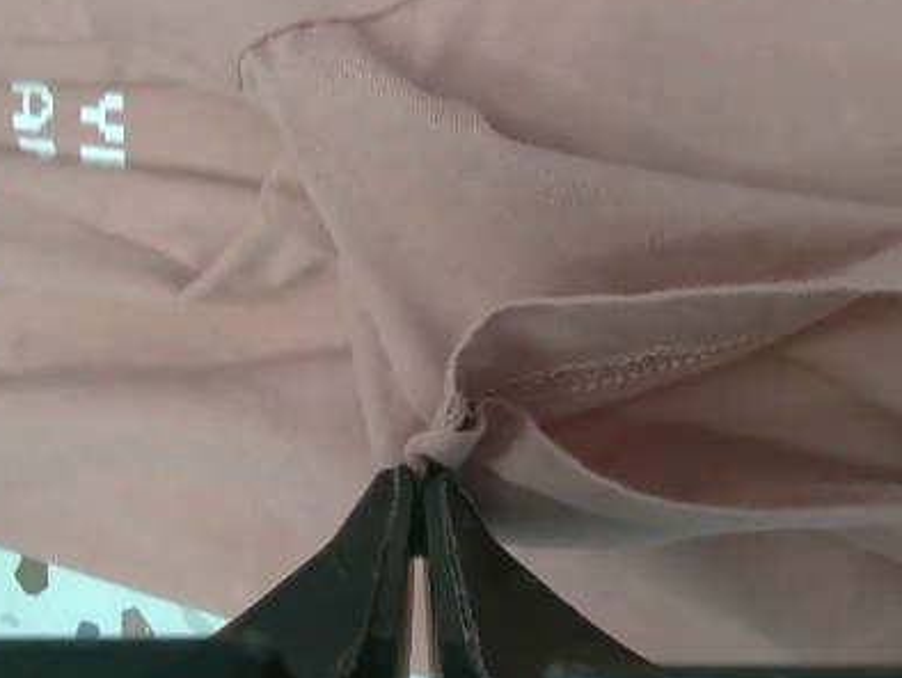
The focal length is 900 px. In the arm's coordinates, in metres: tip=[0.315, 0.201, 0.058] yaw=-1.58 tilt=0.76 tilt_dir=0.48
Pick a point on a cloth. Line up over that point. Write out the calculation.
Cloth: at (660, 177)
Spot straight below the gripper: (494, 437)
Gap right in the picture: about 0.032 m
Gap up in the picture: about 0.050 m
Picture right, in the arm's axes = (cos(yaw), sin(yaw)) = (cos(-1.58), sin(-1.58)) = (-0.009, -1.000)
Picture up, in the arm's axes = (-sin(yaw), cos(yaw)) = (1.000, -0.009)
Move = gap right * picture right + gap up * picture up = 0.032 * (-0.009, -1.000) + 0.050 * (1.000, -0.009) = (0.050, -0.032) m
Target = tip + move = (0.315, 0.201) + (0.050, -0.032) = (0.365, 0.169) m
Length of the move = sqrt(0.050^2 + (-0.032)^2) = 0.059 m
Lined up already (within 0.02 m)? 0.059 >= 0.02, so no
